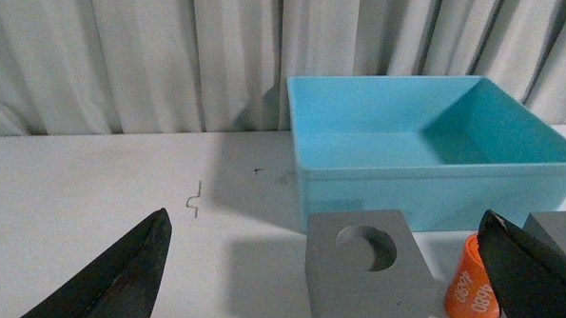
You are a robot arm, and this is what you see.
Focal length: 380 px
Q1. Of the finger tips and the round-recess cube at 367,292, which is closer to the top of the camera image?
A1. the finger tips

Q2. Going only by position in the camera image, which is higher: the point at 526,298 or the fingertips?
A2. the fingertips

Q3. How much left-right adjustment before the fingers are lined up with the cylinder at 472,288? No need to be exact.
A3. right 150 millimetres

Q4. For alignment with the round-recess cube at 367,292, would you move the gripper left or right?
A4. right

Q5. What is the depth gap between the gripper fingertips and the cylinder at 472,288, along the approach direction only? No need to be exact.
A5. 131 millimetres

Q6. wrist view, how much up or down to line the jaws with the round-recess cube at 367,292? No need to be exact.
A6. down 172 millimetres

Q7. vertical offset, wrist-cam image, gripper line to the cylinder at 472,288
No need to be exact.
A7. down 200 millimetres

